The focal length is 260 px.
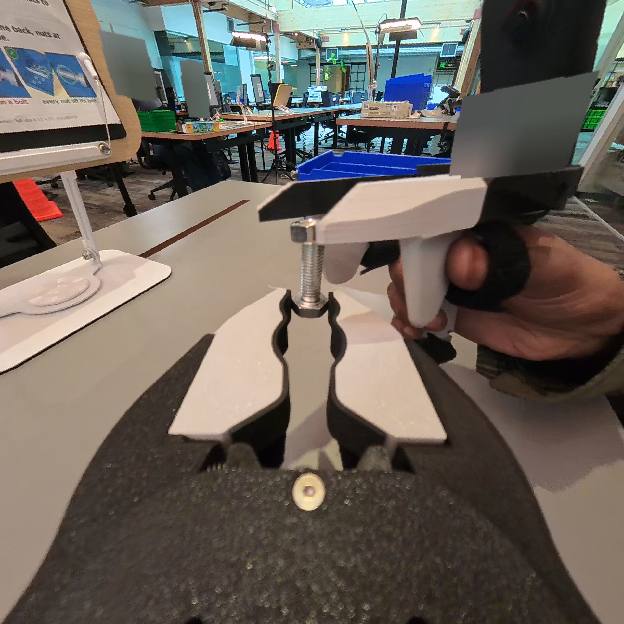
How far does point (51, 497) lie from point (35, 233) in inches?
46.70

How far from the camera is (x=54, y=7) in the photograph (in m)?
0.256

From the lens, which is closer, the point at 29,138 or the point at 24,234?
the point at 29,138

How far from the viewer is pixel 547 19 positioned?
0.115 m

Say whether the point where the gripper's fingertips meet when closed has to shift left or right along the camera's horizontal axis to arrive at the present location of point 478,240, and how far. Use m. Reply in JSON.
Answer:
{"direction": "right", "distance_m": 0.066}

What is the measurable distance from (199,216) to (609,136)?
4.464m

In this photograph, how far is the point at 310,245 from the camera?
4.22 inches

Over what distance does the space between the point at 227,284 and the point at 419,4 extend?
7386 mm

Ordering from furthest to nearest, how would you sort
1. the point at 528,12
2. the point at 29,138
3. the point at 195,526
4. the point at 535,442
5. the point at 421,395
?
1. the point at 29,138
2. the point at 535,442
3. the point at 528,12
4. the point at 421,395
5. the point at 195,526

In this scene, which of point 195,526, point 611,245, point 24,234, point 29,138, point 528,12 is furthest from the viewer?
point 611,245

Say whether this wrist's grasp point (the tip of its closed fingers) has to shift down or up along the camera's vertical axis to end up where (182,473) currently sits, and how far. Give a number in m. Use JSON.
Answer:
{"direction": "down", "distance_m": 0.044}

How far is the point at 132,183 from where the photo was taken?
11.814 ft

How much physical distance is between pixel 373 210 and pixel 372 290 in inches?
11.11

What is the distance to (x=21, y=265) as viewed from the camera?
400 millimetres

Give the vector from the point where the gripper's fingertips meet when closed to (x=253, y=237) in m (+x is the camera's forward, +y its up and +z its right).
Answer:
(0.346, 0.130, -0.108)

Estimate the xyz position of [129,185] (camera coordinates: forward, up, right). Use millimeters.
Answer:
(3516, 1696, -2447)

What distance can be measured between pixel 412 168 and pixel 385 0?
23.463 feet

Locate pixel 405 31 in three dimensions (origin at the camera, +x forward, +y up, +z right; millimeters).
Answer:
(2007, 2153, 714)

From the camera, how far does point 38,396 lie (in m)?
0.228

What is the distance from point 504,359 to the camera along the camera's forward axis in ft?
0.678

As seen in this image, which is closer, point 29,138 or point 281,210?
point 281,210

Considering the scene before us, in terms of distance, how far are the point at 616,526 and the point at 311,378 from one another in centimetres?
21.7

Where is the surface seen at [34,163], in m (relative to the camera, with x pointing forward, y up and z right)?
(0.244, 0.138, -0.258)

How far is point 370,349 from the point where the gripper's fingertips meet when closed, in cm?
6.2

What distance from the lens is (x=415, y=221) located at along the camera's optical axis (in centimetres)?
8.2

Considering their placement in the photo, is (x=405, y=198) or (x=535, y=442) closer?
(x=405, y=198)

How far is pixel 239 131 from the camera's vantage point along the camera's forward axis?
229.3 centimetres
